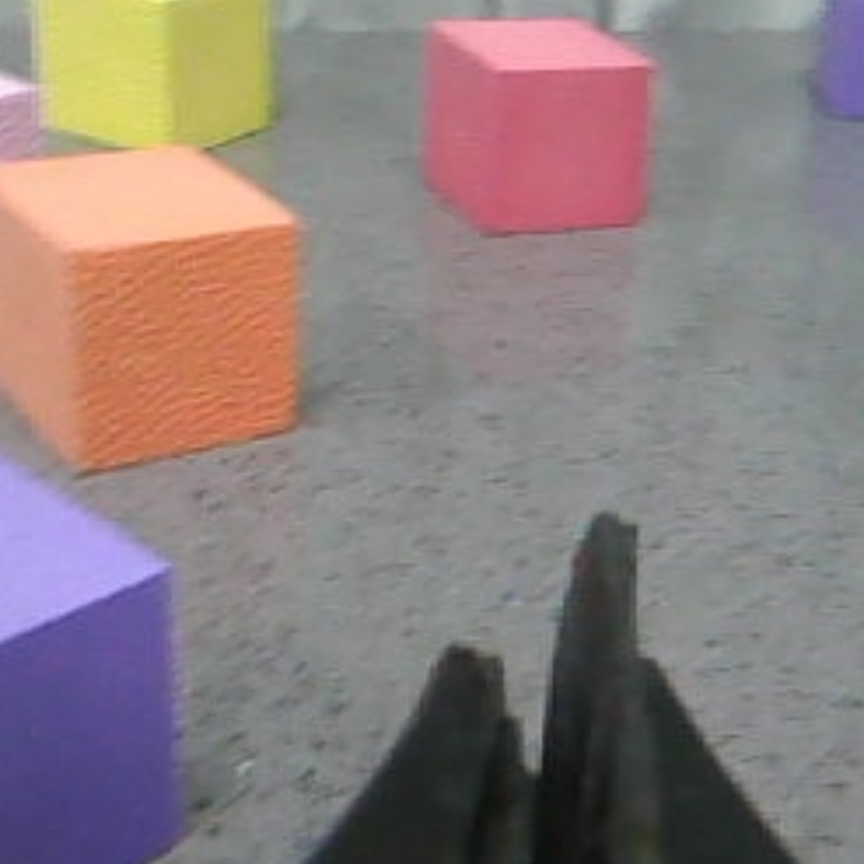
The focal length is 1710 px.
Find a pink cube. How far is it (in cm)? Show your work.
Pixel: (536, 99)
Endpoints: (425, 125), (648, 125)
Size in pixels = 648 − 425 = 223 px
Actual size ≈ 8.3 cm
Distance = focal length × actual size ÷ size in pixels = 1710 × 8.3 ÷ 223 = 63.6 cm
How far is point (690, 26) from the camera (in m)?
0.904
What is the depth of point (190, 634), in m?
0.364
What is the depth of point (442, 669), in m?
0.120
